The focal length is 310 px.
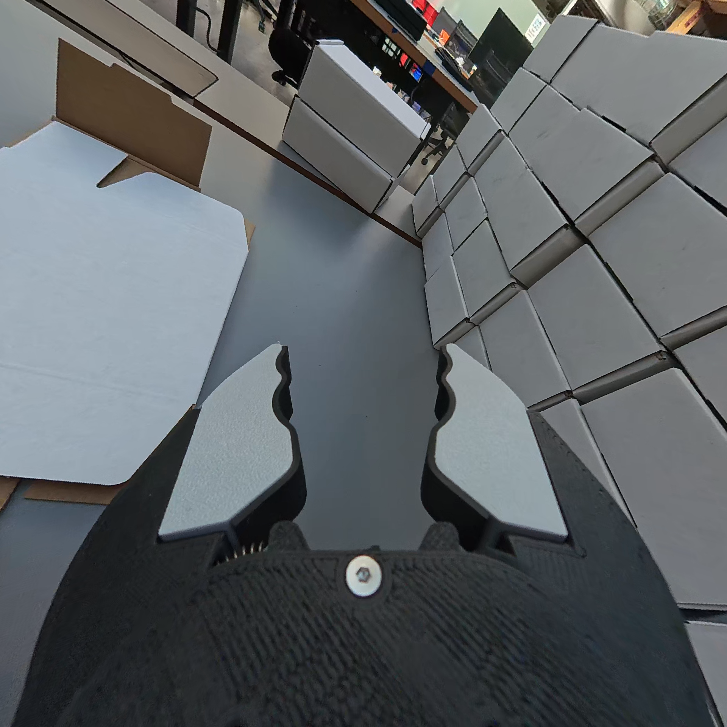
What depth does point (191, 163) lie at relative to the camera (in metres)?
0.259

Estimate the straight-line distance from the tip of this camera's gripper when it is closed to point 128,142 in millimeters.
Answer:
273

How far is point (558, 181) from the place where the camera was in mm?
258

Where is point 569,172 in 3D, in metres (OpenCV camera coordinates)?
(0.170, -0.158, 0.252)

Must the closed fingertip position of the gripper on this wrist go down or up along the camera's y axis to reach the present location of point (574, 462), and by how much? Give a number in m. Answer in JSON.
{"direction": "down", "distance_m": 0.032}

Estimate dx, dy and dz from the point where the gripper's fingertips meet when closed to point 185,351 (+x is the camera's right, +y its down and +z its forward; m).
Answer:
(-0.109, 0.001, 0.041)

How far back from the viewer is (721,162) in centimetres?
17.7

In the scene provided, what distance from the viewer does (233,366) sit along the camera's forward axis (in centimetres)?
20.7

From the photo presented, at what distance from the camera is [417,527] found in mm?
219

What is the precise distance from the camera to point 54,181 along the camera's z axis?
0.200 metres

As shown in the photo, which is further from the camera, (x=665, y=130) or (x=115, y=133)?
(x=115, y=133)

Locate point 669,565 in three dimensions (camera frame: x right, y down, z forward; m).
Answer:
(0.146, 0.096, 0.146)

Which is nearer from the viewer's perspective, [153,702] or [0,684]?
[153,702]

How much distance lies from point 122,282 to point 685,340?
1.087 ft

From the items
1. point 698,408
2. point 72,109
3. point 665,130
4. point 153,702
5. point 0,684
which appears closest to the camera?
point 153,702

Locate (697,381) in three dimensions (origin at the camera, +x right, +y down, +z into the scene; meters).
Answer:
(0.174, 0.010, 0.159)

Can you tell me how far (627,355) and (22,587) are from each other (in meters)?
0.312

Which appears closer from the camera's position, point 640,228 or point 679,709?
point 679,709

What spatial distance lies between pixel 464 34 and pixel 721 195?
533.4 cm

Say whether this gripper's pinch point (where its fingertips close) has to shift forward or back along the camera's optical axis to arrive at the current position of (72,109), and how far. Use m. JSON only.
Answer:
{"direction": "forward", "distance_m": 0.084}

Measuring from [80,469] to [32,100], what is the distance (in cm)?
28.9

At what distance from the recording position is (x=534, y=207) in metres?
0.272

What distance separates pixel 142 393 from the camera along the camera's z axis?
163 millimetres

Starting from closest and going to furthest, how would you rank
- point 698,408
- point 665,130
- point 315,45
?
point 698,408 → point 665,130 → point 315,45

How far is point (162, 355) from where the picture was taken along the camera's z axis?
0.178 metres

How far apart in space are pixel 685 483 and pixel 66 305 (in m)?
0.332

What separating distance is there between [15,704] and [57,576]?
36mm
